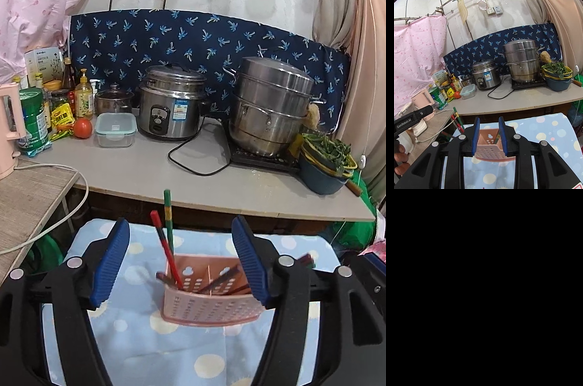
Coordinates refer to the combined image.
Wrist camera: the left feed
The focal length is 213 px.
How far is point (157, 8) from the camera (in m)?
0.852
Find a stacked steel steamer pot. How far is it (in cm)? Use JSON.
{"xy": [271, 106], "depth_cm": 60.9}
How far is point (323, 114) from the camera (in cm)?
85.2
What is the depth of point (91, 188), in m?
0.532
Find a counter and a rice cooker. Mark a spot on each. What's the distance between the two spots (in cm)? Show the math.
Counter: at (224, 182), depth ≈ 63.3 cm
Rice cooker: at (170, 104), depth ≈ 71.3 cm
Gap in the image plane ≈ 30.8 cm
Depth gap = 71.3 − 63.3 = 8.0 cm
Distance = √(gap in the image plane² + depth gap²) = √(30.8² + 8.0²) = 31.8 cm
